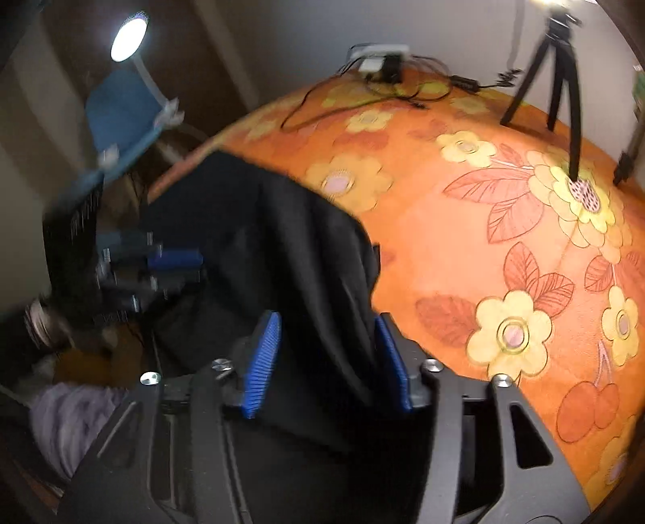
Find which of point 437,230 and point 467,302 lies farther from the camera.
A: point 467,302
B: point 437,230
B

depth of point 294,95
A: 87.8 cm
B: 47.6 cm
C: 162.0 cm
D: 298.9 cm
B

Compute the depth of point 172,316 in camera coordinates.
A: 19.3 cm
B: 28.3 cm
C: 13.1 cm
A

